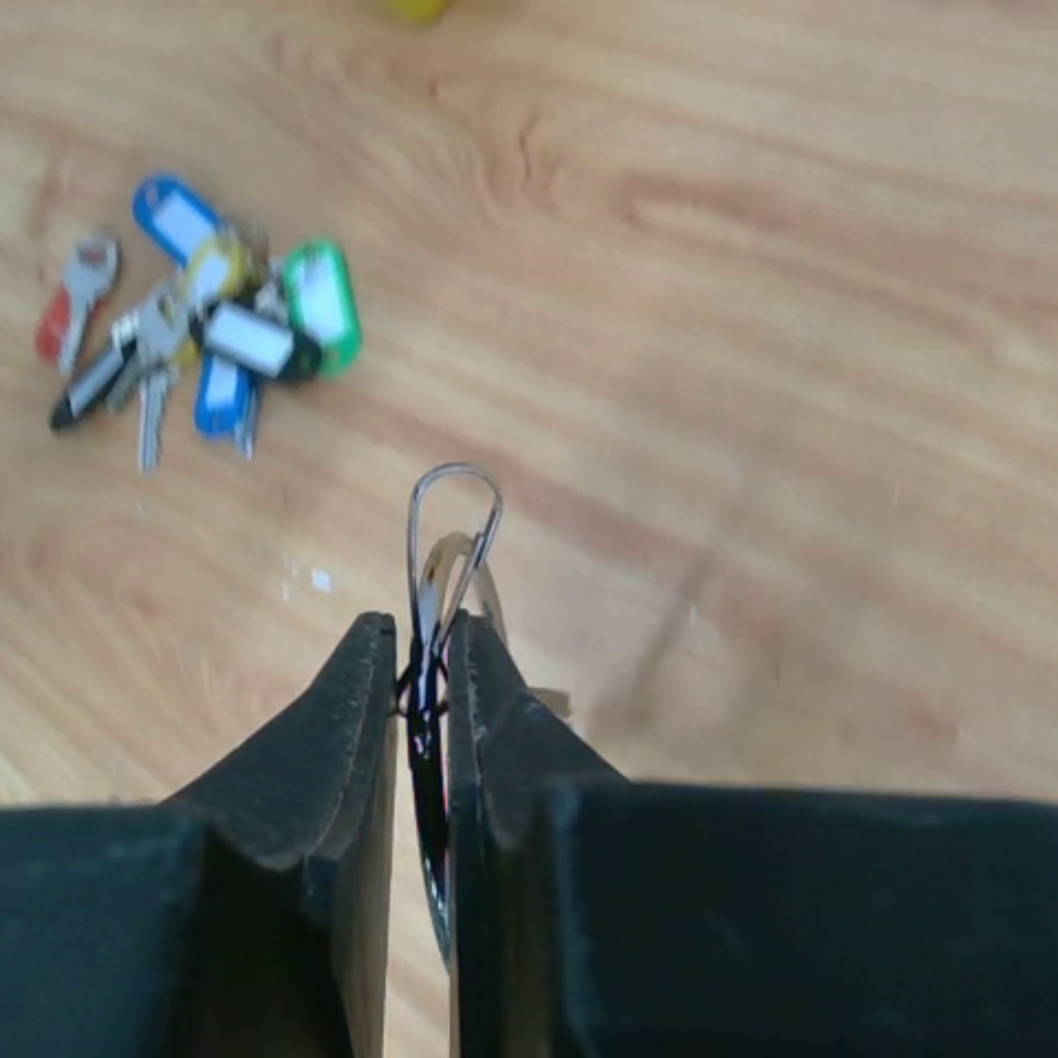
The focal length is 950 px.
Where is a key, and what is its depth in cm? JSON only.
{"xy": [89, 274], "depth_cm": 35.9}
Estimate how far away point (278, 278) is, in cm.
32.5
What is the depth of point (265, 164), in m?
0.340
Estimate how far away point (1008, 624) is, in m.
0.224
